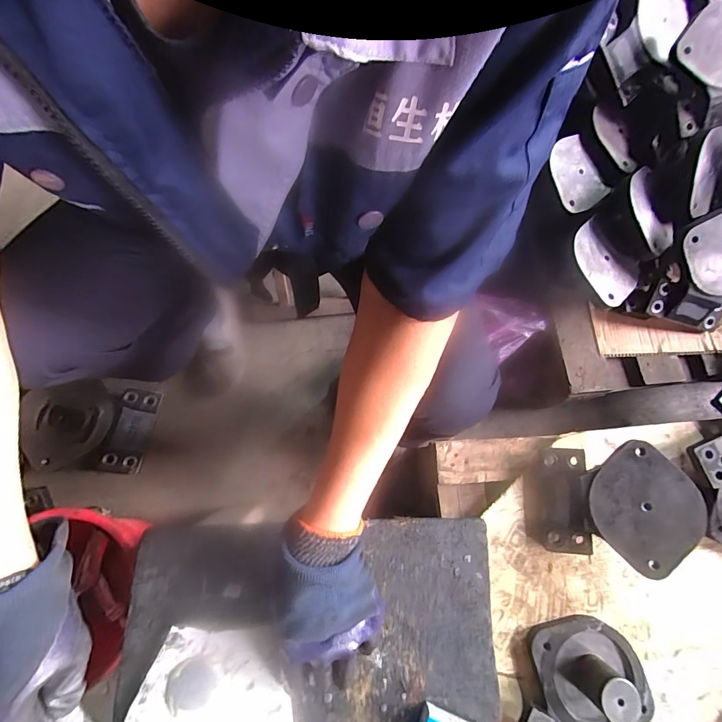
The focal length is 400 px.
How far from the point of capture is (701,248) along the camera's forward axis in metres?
0.56

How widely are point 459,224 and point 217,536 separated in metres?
0.39

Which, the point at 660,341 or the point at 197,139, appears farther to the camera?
the point at 660,341

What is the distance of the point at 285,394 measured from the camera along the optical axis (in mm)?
795

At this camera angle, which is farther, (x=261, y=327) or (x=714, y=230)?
(x=261, y=327)

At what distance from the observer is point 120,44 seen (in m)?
0.16

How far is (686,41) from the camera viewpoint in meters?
0.59

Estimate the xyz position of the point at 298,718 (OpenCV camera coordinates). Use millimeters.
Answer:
(-57, 334, 383)

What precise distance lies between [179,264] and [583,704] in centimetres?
82.0

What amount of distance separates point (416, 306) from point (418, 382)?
65mm

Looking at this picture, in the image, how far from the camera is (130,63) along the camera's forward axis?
6.48 inches

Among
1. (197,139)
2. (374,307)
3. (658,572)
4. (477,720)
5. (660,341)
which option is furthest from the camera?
(660,341)

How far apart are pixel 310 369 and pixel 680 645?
2.266 ft

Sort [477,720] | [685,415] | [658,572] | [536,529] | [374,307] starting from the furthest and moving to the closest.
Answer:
[685,415] → [536,529] → [658,572] → [477,720] → [374,307]

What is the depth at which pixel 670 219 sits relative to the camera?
63.3 cm

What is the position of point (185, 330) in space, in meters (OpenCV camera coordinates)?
(-0.282, -0.049, 0.658)

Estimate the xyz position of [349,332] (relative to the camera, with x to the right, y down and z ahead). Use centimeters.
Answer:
(-2.1, -5.7, 80.7)

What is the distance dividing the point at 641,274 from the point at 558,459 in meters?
0.34

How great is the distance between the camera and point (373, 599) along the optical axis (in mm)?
361

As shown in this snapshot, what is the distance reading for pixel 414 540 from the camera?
425 millimetres

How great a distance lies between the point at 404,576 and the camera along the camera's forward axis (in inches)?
16.38

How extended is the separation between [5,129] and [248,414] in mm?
632

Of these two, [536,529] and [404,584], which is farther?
[536,529]
